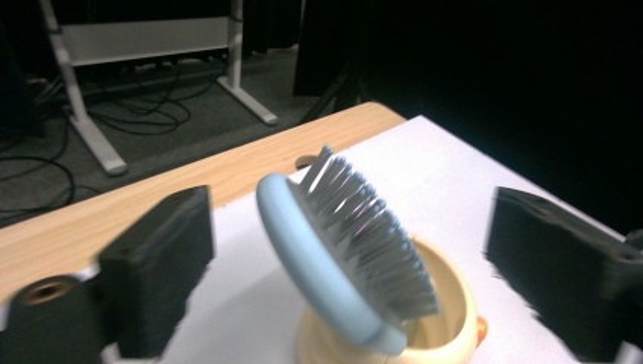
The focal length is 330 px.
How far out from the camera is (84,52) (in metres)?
1.252

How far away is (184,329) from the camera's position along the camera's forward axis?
24.5 centimetres

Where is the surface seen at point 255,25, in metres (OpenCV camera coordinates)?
(-0.420, -0.998, 2.082)

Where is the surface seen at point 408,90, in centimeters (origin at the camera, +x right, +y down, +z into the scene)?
(38.5, -40.6, 145.4)

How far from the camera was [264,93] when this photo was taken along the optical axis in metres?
1.884

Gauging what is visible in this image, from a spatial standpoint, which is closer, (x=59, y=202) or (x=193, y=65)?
(x=59, y=202)

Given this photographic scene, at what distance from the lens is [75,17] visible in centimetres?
121.6

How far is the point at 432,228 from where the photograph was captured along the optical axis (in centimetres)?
38.2

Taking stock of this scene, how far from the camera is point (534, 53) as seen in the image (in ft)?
3.077

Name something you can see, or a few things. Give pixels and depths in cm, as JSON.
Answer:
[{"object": "hairbrush", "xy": [341, 251], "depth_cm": 10.2}]

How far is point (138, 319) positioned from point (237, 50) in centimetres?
176.3

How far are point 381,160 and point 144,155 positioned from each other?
118.9 centimetres

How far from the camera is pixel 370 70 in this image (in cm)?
154.8

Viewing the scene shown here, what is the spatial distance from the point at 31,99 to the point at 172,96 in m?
0.638

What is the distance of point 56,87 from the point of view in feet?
4.780

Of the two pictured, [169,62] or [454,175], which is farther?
[169,62]

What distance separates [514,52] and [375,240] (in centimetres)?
113.1

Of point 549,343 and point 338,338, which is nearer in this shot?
point 338,338
